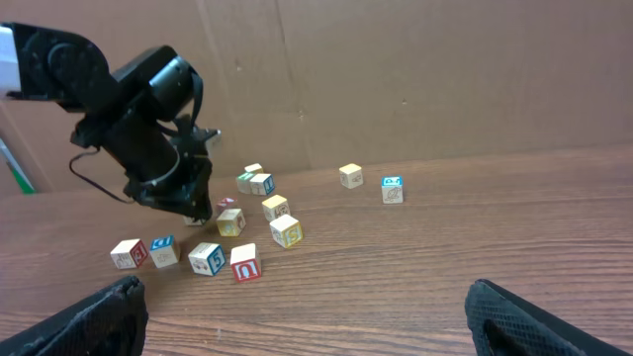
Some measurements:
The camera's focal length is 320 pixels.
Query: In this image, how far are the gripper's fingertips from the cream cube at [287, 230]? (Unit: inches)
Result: 13.2 in
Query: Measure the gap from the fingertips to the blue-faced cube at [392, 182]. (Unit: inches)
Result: 15.9 in
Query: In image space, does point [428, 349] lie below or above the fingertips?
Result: below
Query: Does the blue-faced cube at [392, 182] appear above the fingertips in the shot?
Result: yes
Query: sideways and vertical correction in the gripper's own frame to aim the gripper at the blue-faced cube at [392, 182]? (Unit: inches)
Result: right: 4.5 in / down: 5.3 in
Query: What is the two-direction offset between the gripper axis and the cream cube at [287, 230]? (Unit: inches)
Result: left: 1.4 in / down: 6.7 in
